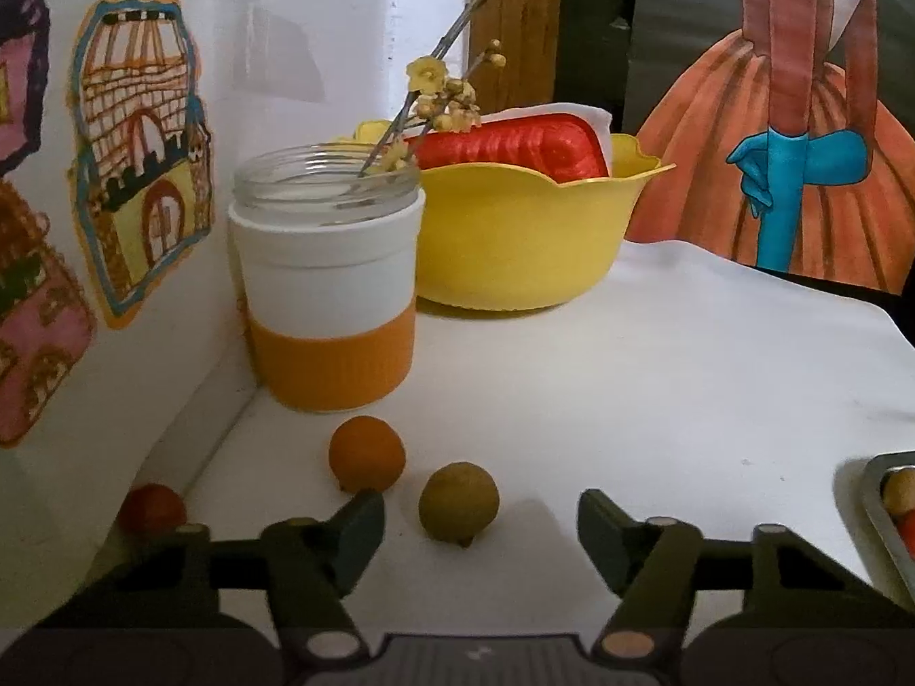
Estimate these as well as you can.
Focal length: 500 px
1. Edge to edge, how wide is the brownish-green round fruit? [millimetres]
30mm
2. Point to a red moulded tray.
(524,151)
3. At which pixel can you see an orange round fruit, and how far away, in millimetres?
(368,453), 179mm
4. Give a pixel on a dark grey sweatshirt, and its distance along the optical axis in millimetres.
I'd need a view that shows the dark grey sweatshirt, and this one doesn't.
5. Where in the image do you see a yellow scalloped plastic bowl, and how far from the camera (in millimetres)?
(517,246), 252mm
